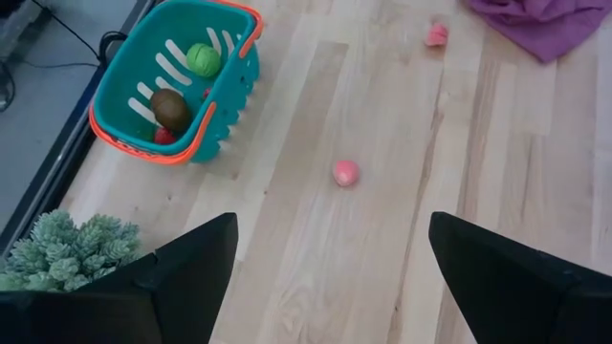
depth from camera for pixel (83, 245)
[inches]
about 12in
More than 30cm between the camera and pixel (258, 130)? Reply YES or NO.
YES
